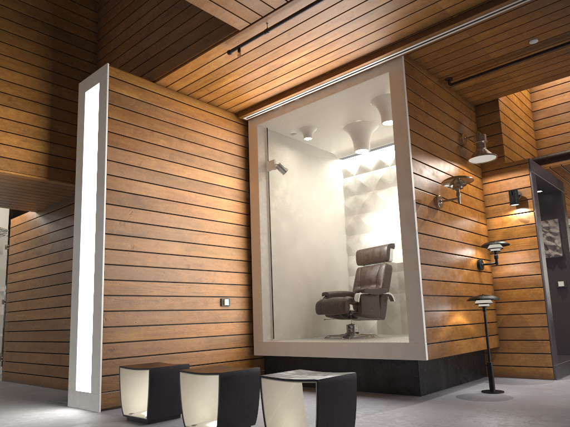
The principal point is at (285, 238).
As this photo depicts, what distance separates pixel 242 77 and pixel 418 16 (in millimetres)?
1739

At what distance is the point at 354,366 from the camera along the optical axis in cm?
471

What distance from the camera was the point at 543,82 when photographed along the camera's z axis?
519cm

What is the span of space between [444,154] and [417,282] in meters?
1.49

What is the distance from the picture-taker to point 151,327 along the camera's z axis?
14.8 ft

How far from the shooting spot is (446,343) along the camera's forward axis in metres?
4.35

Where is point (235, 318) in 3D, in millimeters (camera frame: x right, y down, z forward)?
(-533, 858, 5271)

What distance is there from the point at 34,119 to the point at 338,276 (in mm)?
3965

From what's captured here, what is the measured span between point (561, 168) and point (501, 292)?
2248 mm

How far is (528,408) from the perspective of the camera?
3.56 metres

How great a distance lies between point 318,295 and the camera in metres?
6.10

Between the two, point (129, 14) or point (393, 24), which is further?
point (129, 14)

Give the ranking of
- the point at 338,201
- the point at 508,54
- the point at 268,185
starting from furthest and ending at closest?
1. the point at 338,201
2. the point at 268,185
3. the point at 508,54

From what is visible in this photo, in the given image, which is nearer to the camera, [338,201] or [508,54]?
[508,54]

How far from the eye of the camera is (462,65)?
478cm

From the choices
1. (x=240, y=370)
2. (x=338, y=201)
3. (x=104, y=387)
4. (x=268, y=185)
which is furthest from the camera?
(x=338, y=201)

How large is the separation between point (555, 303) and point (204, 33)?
517 cm

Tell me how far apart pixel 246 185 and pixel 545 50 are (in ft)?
10.6

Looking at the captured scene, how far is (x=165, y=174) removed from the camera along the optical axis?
485cm

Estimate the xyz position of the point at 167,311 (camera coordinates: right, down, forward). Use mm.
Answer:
(-1107, 695, 4656)

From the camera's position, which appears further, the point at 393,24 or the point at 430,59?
the point at 430,59

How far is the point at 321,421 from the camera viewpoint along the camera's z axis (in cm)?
248

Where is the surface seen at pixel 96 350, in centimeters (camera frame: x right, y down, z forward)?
(-159, 95, 416)
